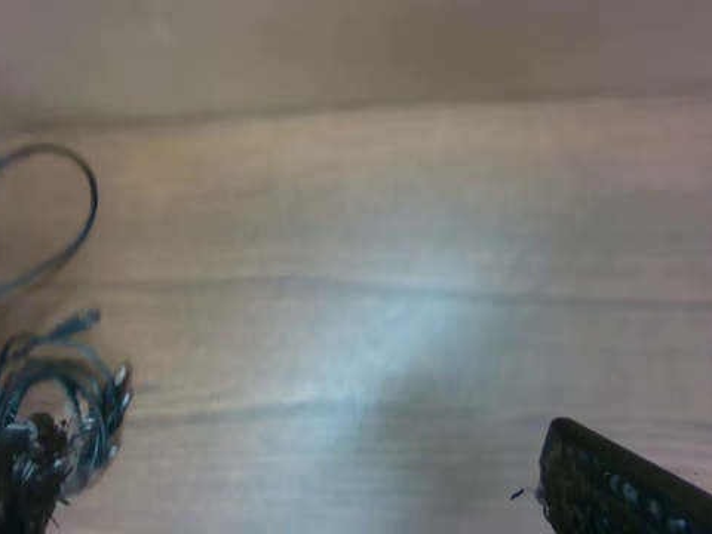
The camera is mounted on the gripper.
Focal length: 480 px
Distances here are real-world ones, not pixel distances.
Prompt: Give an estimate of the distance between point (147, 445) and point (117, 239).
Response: 7.5 inches

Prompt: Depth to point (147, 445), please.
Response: 15.4 inches

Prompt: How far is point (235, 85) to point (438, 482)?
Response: 14.2 inches

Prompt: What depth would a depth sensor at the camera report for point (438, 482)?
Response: 14.3 inches

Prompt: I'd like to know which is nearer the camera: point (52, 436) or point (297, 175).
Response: Point (52, 436)

